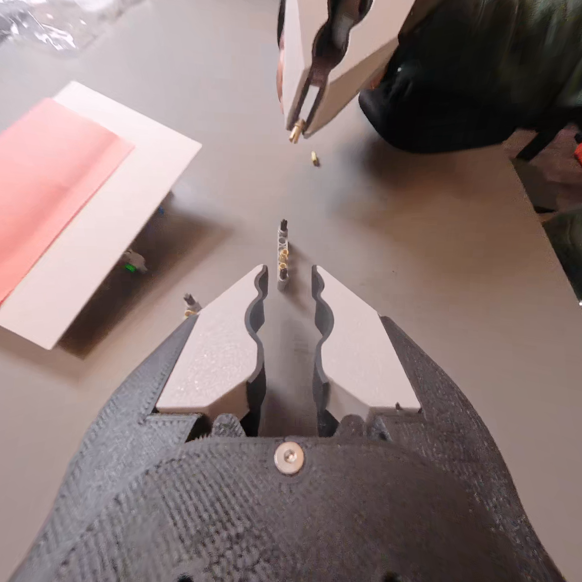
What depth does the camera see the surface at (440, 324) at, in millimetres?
182 mm.
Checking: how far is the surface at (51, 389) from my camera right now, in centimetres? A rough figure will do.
It's 14 cm away.
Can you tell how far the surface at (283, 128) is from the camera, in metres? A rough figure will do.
0.26 m, roughly.
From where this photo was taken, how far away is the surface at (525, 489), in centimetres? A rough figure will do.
Maybe 14 cm.
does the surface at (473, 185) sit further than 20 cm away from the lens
yes
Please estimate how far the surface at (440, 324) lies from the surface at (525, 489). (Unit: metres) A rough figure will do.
I'd say 0.10 m.
